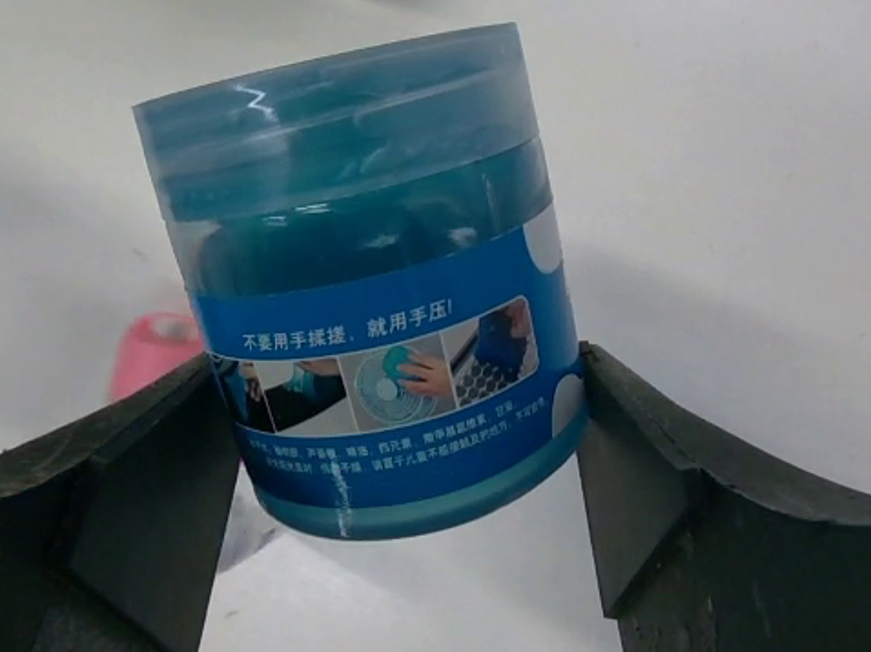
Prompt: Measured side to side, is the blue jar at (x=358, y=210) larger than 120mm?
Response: No

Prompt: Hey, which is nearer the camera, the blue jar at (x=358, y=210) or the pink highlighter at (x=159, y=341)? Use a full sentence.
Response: Weighing the blue jar at (x=358, y=210) against the pink highlighter at (x=159, y=341) for camera distance, the nearer is the blue jar.

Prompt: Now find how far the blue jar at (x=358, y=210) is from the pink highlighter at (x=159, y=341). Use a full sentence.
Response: Between the pink highlighter at (x=159, y=341) and the blue jar at (x=358, y=210), the distance is 24.5cm.

